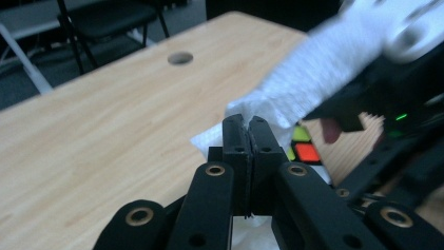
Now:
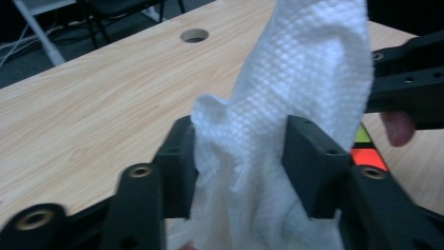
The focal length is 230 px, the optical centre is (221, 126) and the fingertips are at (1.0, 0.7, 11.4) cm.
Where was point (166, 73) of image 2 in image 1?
[156, 93]
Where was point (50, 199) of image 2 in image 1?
[57, 210]
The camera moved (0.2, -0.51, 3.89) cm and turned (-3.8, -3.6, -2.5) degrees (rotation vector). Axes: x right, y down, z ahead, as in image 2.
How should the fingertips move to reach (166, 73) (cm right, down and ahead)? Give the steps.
In image 1: (156, 93)
Lens distortion: small
Corrected for the turn = (156, 93) rotated by (3.8, 3.6, 2.5) degrees = (172, 75)
Parallax in x = 172 - 166 = 6 px, too small to triangulate
Estimated depth: about 33.0 cm
Right of the camera = (x - centre x) * depth / focal length = (166 - 221) * 33.0 / 230 = -7.9 cm
Down from the camera = (y - centre y) * depth / focal length = (73 - 126) * 33.0 / 230 = -7.6 cm
From the fingertips = (right, down, depth) - fingertips = (-7.9, -7.6, 33.0) - (1.0, 0.7, 11.4) = (-8.9, -8.3, 21.6) cm
Is that point where the fingertips would close? no
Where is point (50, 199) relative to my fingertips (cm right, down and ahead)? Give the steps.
In image 1: (57, 210)
Lens distortion: small
Corrected for the turn = (57, 210) rotated by (3.8, 3.6, 2.5) degrees = (78, 184)
Parallax in x = 78 - 50 = 28 px
Pixels from centre = 78 - 221 = -143 px
Depth = (focal length * move right - pixels from centre * move ahead) / parallax = (230 * 0.2 - (-143) * 3.89) / 28 = (46 - (-556.27)) / 28 = 602.27 / 28 = 21.5 cm
Right of the camera: about -16.2 cm
Down from the camera: about 6.9 cm
From the fingertips = (right, down, depth) - fingertips = (-16.2, 6.9, 21.5) - (1.0, 0.7, 11.4) = (-17.2, 6.2, 10.1) cm
Is that point where the fingertips would close? no
